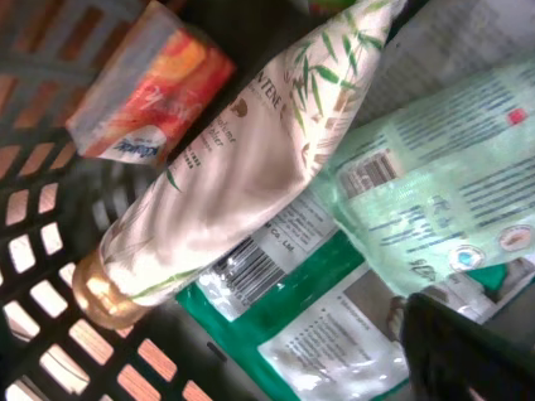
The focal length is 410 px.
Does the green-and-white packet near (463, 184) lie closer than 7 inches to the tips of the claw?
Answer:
yes
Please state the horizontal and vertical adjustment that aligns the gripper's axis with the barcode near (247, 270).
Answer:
In the gripper's own frame, pointing the fingers straight at the barcode near (247, 270) calls for a shift of 0.9 inches to the right and 2.9 inches down.
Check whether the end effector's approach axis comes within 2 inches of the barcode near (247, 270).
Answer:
no
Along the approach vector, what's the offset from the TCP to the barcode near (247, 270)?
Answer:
The along-axis distance from the fingertips to the barcode near (247, 270) works out to 4.2 inches.
